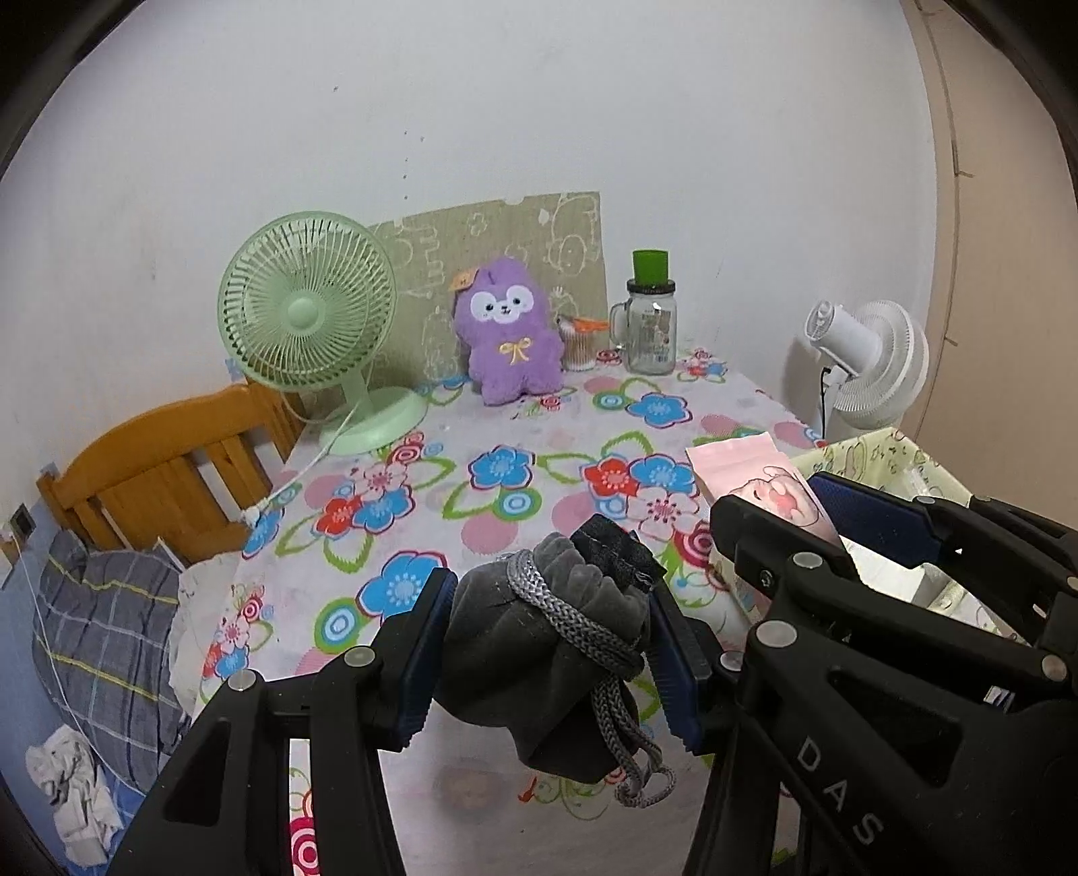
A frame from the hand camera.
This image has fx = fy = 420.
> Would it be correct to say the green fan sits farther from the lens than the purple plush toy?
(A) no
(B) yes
A
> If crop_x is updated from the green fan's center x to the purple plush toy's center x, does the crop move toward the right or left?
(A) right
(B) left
A
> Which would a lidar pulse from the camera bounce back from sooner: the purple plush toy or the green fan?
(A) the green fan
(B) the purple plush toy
A
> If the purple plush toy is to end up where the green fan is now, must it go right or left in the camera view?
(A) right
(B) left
B
